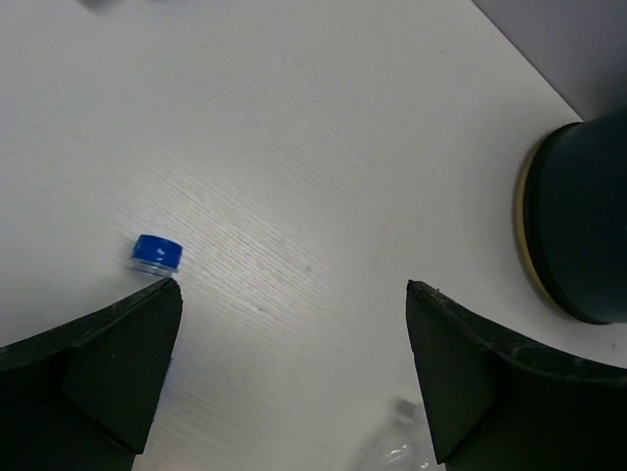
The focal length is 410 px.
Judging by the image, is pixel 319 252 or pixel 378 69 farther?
pixel 378 69

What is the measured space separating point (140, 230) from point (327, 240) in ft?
0.486

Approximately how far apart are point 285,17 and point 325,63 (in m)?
0.052

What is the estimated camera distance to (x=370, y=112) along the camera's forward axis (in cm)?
37.7

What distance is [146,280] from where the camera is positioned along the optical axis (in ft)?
0.936

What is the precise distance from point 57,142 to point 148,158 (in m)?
0.059

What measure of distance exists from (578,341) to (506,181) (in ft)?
0.662

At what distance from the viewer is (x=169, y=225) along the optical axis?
0.296m

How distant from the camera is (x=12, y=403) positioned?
2.55 inches

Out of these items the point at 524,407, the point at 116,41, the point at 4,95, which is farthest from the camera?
the point at 116,41

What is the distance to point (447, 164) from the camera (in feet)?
1.338

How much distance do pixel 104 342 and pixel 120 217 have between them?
0.697 ft

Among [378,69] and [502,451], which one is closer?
[502,451]

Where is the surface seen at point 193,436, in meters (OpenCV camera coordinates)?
(-0.087, 0.145, 0.287)

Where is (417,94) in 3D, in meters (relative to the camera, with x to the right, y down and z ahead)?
(0.102, -0.139, 0.402)

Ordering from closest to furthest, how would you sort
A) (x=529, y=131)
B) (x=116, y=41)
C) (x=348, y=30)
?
1. (x=116, y=41)
2. (x=348, y=30)
3. (x=529, y=131)

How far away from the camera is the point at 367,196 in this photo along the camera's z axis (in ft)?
1.202

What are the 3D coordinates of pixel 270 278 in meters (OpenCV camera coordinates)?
(-0.035, 0.034, 0.323)

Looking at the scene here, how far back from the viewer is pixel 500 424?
0.076m

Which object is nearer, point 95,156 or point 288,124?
point 95,156

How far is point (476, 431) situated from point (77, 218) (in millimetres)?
276

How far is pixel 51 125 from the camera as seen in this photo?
27.2cm

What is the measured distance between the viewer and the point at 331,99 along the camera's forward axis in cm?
36.2
